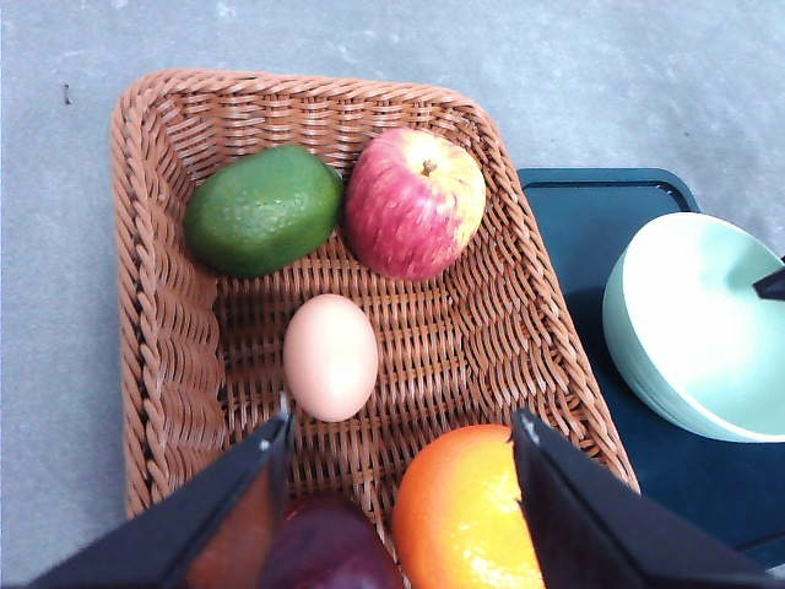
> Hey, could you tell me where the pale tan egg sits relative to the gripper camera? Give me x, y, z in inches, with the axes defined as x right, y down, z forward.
(-1.3, 1.1, 9.6)
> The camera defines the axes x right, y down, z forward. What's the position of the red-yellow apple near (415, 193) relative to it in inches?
(0.1, -1.8, 10.2)
